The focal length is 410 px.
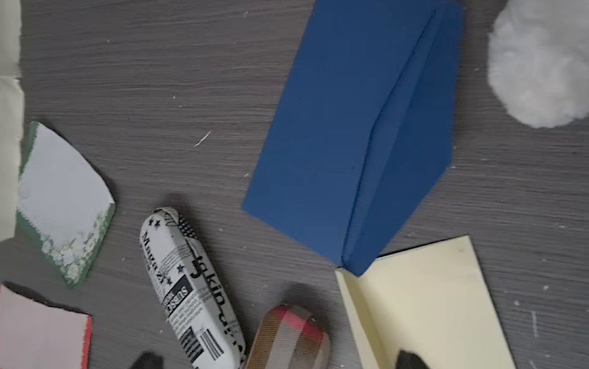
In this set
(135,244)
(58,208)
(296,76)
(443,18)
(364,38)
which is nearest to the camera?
(443,18)

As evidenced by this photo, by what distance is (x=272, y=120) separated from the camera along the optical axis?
38.2 centimetres

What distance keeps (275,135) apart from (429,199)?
144mm

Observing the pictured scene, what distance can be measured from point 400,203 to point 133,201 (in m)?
0.288

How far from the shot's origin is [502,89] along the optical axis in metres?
0.253

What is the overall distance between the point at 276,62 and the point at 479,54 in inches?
6.86

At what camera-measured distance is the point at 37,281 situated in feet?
1.708

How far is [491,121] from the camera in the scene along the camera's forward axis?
30.9cm

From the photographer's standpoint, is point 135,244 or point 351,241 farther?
point 135,244

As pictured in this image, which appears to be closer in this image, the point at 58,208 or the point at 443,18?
the point at 443,18

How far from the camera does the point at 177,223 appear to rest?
1.319 ft

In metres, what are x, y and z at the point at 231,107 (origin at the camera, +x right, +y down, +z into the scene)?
(-0.062, -0.072, 0.401)

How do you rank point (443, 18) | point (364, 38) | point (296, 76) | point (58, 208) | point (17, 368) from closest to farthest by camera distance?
point (443, 18), point (364, 38), point (296, 76), point (58, 208), point (17, 368)

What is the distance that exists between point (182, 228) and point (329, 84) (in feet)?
0.617

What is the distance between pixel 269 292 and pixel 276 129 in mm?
138

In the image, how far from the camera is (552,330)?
0.979 ft

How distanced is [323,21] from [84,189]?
330 millimetres

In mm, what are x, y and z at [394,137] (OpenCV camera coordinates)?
(80, -37, 333)

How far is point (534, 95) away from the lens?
0.237m

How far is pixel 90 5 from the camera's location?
483mm

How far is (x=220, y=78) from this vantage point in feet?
1.334

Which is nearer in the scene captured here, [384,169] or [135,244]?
[384,169]

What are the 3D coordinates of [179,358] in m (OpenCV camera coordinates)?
(-0.115, 0.158, 0.430)
